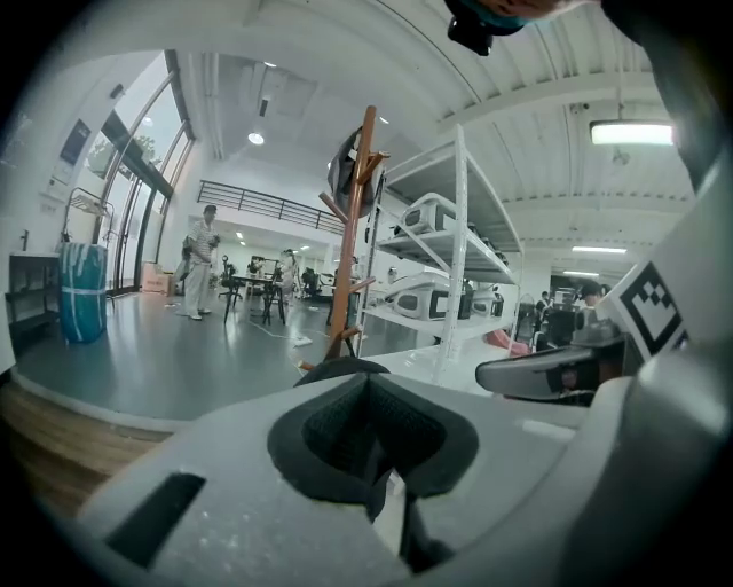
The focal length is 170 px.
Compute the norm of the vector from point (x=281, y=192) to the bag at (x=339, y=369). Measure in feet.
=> Straight line: 22.4 feet.
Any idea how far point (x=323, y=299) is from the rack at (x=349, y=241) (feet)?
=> Straight line: 17.7 feet.
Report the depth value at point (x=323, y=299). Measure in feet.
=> Its depth is about 18.3 feet.
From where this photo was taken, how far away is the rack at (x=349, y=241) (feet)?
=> The camera is 1.3 feet from the rack at (x=349, y=241).
